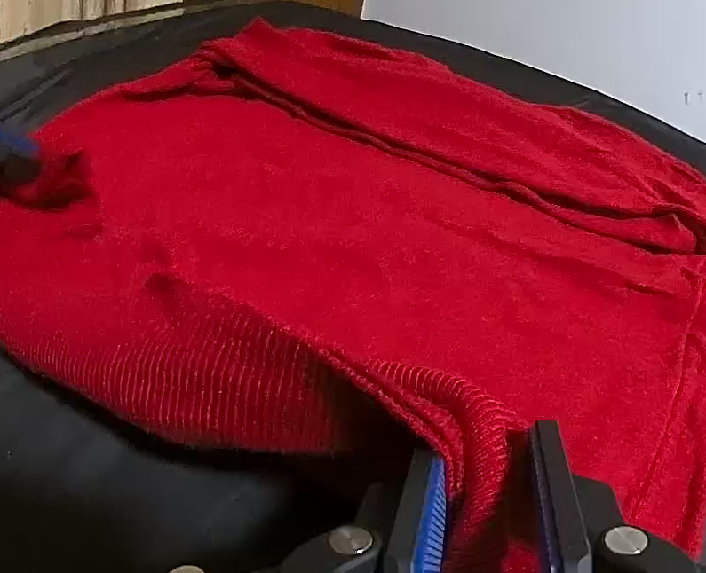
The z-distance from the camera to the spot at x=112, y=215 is 0.247 m.
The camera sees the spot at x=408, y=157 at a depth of 0.329 m.
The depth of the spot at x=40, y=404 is 0.161 m.
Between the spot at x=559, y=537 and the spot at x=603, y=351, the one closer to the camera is the spot at x=559, y=537.
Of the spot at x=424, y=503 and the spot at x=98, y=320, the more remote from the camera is the spot at x=98, y=320.
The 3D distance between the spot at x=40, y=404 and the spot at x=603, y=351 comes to 0.213 m.
